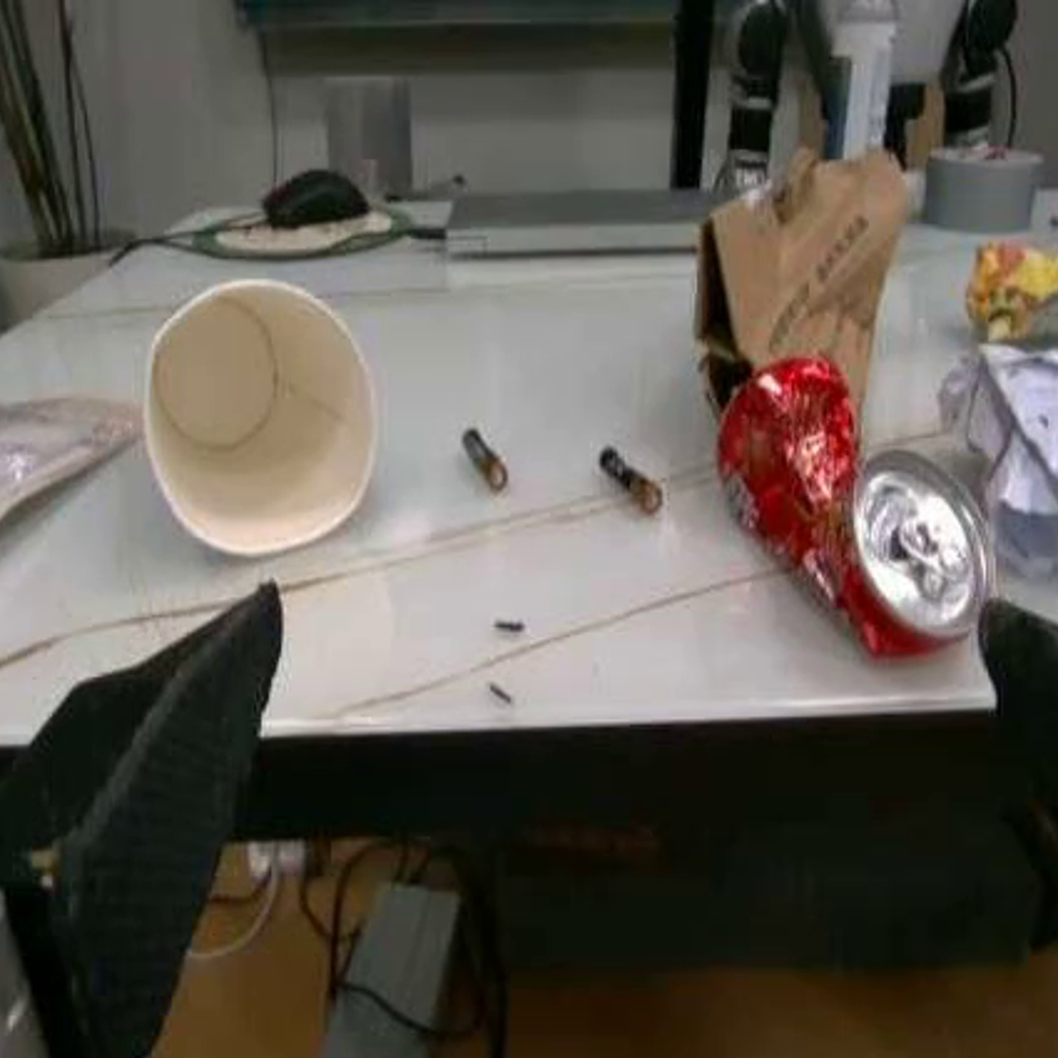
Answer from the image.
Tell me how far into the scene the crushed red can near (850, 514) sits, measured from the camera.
27.1 cm, roughly.
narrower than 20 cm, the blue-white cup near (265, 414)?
Yep.
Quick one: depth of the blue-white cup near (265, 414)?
The camera is 35.1 cm from the blue-white cup near (265, 414).
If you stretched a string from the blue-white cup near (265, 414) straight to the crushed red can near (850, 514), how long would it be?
24.2 cm
